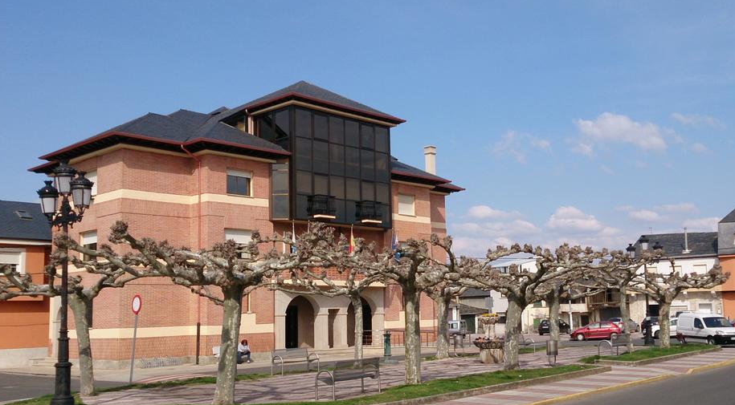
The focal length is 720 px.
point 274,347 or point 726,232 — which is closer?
point 274,347

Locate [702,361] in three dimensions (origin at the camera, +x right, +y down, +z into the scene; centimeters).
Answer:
(1296, 616, 2801)

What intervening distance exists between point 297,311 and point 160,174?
39.7ft

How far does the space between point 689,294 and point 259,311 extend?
44.8 m

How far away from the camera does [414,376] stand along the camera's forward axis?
20138 mm

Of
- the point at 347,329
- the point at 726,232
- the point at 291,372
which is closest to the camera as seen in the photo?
the point at 291,372

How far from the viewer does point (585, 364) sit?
25.3 meters

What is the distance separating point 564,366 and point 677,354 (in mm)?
8366

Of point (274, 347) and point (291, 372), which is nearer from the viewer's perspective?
point (291, 372)

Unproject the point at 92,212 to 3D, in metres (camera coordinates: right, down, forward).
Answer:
(-13.21, 0.46, 34.31)

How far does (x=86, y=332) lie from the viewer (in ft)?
61.5

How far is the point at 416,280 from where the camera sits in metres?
23.1

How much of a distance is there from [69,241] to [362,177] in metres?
24.9

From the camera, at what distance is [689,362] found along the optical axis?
2731cm

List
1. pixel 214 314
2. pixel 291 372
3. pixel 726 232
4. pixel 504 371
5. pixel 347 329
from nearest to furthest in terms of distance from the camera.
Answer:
pixel 504 371
pixel 291 372
pixel 214 314
pixel 347 329
pixel 726 232

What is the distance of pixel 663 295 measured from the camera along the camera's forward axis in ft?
113

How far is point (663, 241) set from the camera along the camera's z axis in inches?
2743

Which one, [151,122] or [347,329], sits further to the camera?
[347,329]

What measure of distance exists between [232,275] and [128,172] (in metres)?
19.5

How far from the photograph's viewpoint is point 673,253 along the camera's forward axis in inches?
2654

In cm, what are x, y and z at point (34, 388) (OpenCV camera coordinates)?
(-1164, 651, 2481)

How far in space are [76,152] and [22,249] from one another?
7280 millimetres

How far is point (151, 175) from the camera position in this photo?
34038mm
